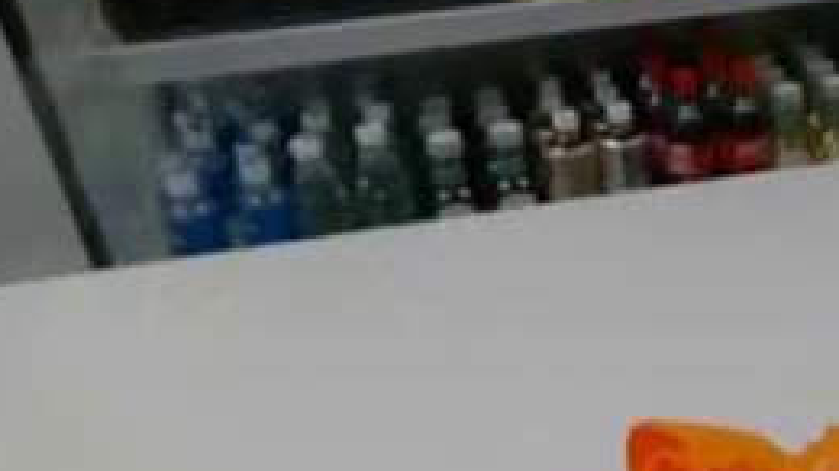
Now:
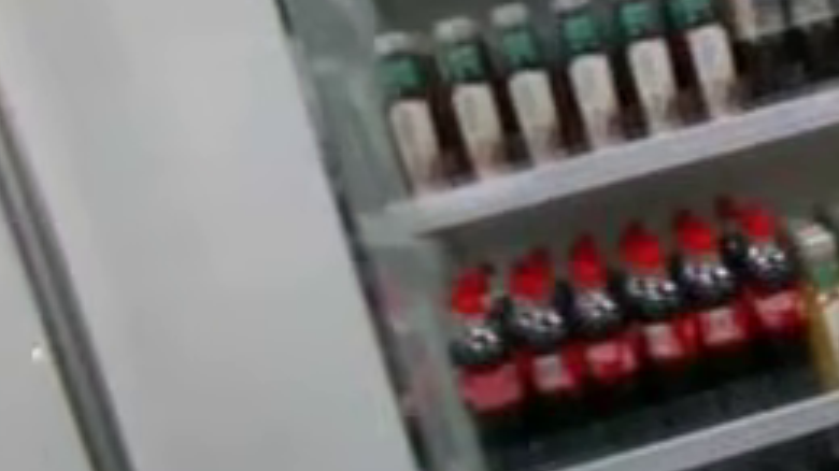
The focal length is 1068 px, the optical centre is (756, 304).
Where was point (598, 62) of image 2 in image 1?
out of view
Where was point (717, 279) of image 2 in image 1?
out of view
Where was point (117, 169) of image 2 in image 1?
out of view
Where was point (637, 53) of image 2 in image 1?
out of view
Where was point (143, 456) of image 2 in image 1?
out of view
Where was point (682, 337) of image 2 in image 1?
out of view
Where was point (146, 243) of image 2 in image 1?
out of view
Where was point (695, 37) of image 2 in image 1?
out of view
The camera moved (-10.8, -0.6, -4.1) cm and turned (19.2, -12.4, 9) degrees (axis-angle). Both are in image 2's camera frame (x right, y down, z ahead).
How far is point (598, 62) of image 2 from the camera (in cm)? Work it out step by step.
In image 1: out of view, so can't triangulate
Depth by eye ≈ 124.9 cm
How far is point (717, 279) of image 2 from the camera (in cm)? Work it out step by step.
In image 1: out of view, so can't triangulate
Depth by eye ≈ 129.4 cm
